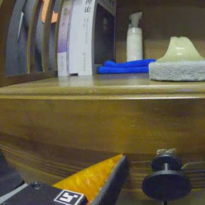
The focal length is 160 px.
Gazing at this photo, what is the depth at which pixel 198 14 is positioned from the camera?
392mm

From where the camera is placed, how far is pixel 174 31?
440mm

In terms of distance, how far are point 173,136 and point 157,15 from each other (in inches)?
19.39

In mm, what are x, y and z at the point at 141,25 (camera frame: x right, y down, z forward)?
(105, -287, 467)

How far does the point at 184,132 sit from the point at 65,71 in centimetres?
34.2

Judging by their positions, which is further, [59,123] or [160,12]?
[160,12]

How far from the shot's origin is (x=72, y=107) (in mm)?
158

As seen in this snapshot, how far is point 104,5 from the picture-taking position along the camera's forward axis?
0.381 meters

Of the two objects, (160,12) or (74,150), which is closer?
(74,150)

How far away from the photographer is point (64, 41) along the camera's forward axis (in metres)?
0.382

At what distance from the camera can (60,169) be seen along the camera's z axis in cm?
19.5

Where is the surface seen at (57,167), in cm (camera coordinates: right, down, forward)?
(-7.0, 9.4, 19.6)

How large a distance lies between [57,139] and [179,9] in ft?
1.775

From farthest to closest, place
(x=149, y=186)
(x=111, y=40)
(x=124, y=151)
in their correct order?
(x=111, y=40) > (x=124, y=151) > (x=149, y=186)

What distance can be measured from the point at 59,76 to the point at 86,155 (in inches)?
11.53

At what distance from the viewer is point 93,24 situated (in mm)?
352

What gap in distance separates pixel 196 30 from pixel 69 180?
21.61 inches

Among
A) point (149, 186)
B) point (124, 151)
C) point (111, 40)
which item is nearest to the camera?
point (149, 186)

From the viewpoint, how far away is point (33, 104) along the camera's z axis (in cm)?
18.0

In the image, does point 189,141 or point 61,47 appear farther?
point 61,47

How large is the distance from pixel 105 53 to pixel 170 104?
1.168 ft

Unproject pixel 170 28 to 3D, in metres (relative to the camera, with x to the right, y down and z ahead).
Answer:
(0.197, -0.277, 0.442)

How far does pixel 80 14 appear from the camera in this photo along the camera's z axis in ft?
1.156
